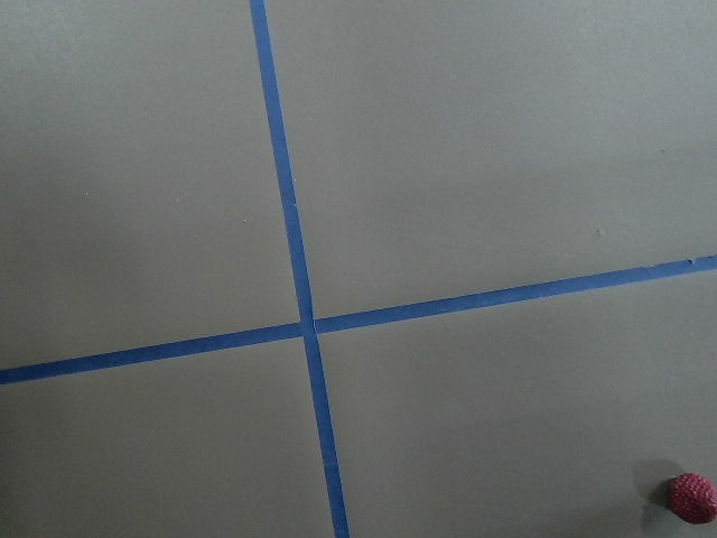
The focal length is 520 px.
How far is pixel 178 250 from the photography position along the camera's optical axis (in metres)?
0.352

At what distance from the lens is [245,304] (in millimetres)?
352

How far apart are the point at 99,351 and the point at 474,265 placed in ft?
0.853

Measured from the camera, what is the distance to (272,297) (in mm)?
352

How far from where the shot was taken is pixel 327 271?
0.353 metres

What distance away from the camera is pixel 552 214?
355 millimetres

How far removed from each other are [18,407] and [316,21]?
0.330m

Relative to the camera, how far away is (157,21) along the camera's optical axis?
352 mm

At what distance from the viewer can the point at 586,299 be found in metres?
0.355

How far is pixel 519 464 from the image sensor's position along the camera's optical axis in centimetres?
35.3

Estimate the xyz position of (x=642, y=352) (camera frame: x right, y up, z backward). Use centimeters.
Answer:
(19.3, -5.5, -35.5)

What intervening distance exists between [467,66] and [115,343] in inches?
11.94

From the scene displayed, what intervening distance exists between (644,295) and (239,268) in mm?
277

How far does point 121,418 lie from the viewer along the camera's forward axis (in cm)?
35.1

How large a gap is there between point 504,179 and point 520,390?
0.144m

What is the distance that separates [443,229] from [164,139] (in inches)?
7.81

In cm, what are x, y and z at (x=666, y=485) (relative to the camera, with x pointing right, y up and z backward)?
(21.0, -14.6, -35.4)

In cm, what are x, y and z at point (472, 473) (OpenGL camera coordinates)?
(7.7, -13.7, -35.3)
